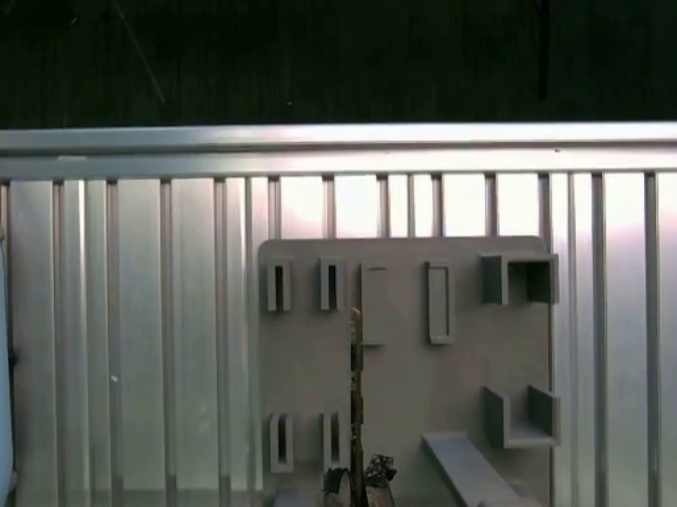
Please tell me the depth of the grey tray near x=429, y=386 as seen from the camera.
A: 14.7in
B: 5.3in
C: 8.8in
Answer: A
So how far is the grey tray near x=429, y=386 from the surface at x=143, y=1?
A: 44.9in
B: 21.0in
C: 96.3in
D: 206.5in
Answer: A
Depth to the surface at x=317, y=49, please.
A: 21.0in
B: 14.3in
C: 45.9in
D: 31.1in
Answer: C
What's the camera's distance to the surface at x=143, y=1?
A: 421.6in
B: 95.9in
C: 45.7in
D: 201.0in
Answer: C
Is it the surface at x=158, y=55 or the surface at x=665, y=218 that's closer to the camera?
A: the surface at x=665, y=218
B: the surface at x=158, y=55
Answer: A
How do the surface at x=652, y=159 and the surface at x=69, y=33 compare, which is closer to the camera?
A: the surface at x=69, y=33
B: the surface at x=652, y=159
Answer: B
